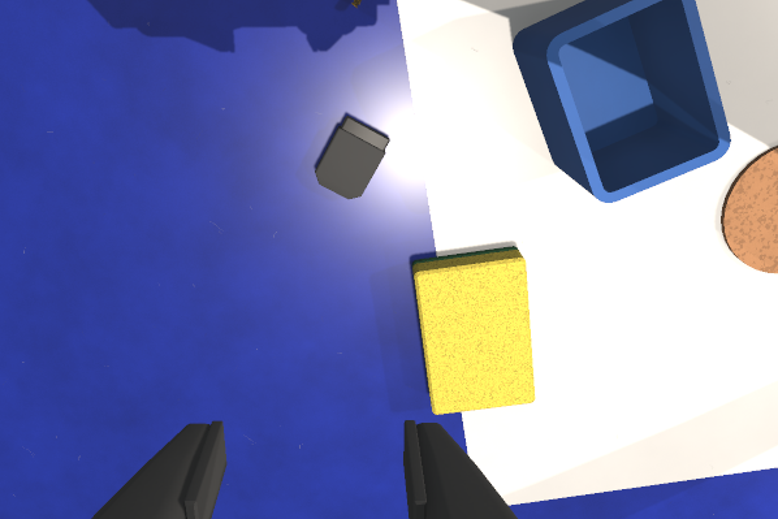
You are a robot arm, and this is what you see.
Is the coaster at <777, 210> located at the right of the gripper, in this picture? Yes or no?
yes
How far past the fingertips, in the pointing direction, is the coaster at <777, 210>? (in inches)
Counting only the direction the gripper points, the coaster at <777, 210> is ahead of the jaw tips by 11.3 in.
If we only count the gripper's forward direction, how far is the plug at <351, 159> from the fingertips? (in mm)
For the fingertips to be even with the plug at <351, 159>, the arm must advance 281 mm.
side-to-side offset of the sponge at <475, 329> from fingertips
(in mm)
The arm's lateral step to align the jaws with the sponge at <475, 329> is 89 mm to the right.
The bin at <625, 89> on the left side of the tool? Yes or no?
no
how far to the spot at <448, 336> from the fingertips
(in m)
The spot at <448, 336> is located 0.301 m from the end effector's fingertips.
